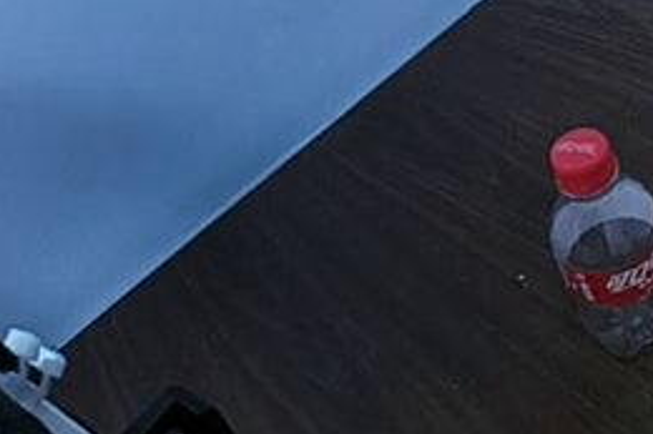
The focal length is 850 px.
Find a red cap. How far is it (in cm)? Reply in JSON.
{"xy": [581, 156], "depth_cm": 39.8}
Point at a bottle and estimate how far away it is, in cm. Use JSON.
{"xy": [609, 239], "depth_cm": 41.8}
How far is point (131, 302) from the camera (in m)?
0.713
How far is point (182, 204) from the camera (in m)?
0.788
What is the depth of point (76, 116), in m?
0.704
